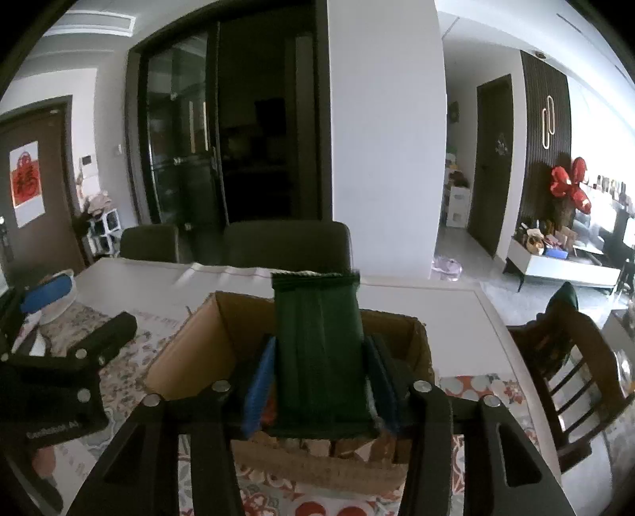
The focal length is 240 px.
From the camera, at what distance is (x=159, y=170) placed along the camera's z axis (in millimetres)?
1431

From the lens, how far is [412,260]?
1.373 meters

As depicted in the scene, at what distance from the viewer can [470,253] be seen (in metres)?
2.390

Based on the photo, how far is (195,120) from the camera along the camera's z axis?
48.42 inches

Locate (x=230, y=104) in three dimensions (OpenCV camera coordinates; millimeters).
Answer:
(-570, -1062, 1192)

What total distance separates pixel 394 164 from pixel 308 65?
0.769 meters

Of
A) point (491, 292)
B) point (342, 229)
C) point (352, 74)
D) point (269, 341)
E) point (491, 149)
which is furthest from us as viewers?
point (491, 149)

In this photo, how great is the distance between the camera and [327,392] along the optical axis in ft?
0.335

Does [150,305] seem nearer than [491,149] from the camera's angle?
Yes

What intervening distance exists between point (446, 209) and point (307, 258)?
10.128 feet

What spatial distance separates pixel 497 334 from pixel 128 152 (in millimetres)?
2270

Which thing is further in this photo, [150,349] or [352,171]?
[352,171]

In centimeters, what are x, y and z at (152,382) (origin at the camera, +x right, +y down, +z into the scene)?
(-14.6, 9.4, 15.8)

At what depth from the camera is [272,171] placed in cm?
142.8

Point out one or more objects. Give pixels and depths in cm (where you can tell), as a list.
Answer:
- dark green snack packet (320, 345): 11.4 cm
- wooden chair (572, 369)
- box (191, 357): 22.1 cm

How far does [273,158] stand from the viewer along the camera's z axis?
1387 millimetres

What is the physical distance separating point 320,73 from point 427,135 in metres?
0.629

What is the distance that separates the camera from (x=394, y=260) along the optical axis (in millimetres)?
1392
